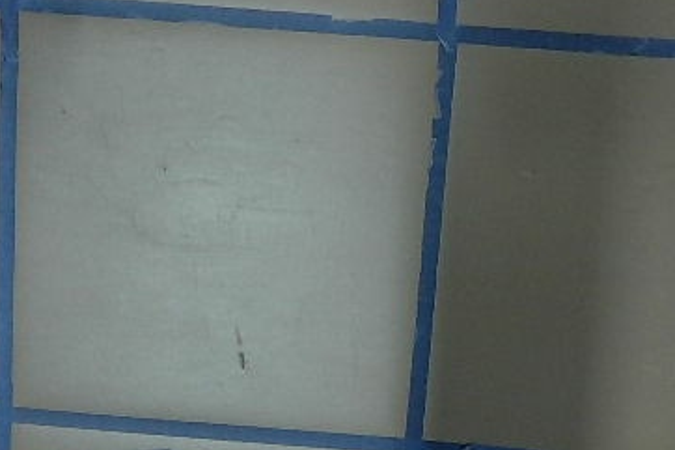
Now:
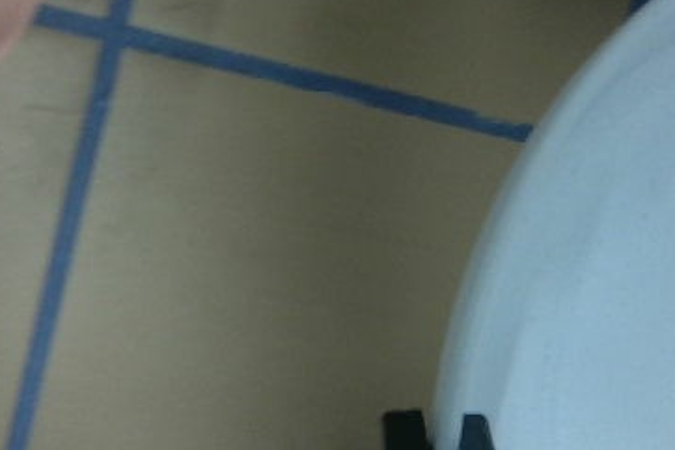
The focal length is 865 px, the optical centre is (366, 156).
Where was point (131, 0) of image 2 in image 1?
out of view
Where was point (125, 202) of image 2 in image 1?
[46, 143]
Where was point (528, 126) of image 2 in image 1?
[377, 13]
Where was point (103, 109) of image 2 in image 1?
[12, 66]
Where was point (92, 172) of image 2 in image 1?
[15, 121]
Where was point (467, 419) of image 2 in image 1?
on the gripper
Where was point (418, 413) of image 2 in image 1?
on the gripper
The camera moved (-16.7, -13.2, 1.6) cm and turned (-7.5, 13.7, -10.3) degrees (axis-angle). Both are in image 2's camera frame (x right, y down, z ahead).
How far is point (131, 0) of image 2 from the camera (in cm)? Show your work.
In image 1: out of view, so can't triangulate
Depth by eye ≈ 38.3 cm
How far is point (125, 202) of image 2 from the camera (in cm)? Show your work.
In image 1: (46, 143)
Lens distortion: small
With the camera's turn undone = (46, 143) rotated by (7.5, -13.7, 10.3) degrees = (-204, -67)
Shift in x = -204 - 125 = -329 px
Pixels from centre = -204 - 366 = -570 px
Depth = (focal length × move right - pixels from centre × move ahead) / shift = (865 × (-16.7) - (-570) × 1.6) / (-329) = (-14445.5 - (-912)) / (-329) = -13533.5 / (-329) = 41.1 cm
